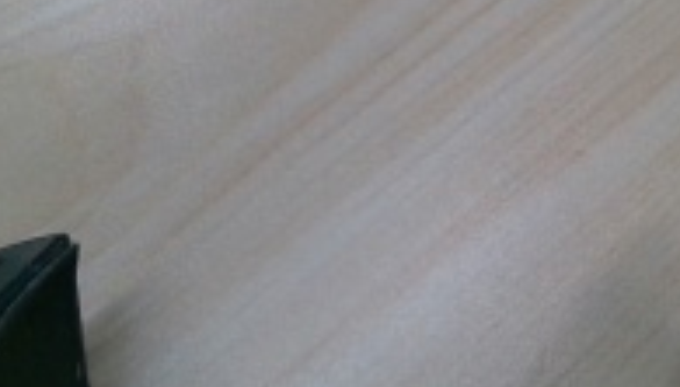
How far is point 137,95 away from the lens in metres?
0.12

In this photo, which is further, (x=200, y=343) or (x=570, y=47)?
(x=570, y=47)

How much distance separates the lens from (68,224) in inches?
4.41

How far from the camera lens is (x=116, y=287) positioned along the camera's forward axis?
4.20 inches

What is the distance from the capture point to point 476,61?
127 mm

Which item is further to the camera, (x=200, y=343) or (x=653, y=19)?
(x=653, y=19)

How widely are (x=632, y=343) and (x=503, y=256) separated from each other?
0.069ft

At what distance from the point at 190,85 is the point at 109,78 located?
0.01m

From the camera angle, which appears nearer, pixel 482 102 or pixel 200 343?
pixel 200 343

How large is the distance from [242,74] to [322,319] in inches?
1.76

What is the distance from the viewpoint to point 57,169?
0.12 meters

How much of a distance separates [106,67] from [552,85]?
0.07 meters

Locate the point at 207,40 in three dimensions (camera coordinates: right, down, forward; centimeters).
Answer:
(-2.3, -2.6, 12.9)

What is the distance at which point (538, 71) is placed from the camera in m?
0.13

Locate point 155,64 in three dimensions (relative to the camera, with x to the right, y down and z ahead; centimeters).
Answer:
(-3.1, -2.2, 12.7)

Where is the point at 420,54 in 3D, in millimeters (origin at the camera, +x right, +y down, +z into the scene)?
(13, -23, 128)

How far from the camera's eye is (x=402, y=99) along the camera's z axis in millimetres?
123

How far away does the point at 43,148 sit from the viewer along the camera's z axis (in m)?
0.12

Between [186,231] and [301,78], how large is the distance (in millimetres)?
33

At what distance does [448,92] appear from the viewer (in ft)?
0.41

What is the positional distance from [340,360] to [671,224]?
0.174ft
